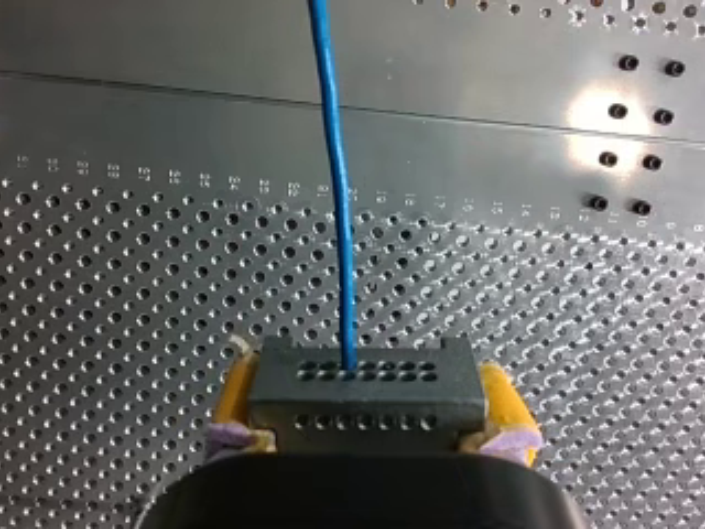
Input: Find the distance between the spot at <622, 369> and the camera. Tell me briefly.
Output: Close to 19.2 inches.
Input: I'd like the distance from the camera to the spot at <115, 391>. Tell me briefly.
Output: Looks like 19.5 inches.
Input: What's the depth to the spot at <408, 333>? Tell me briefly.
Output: Close to 18.9 inches.
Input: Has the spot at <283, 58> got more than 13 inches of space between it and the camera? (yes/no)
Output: yes
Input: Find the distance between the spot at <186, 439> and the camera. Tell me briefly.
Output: Close to 19.8 inches.
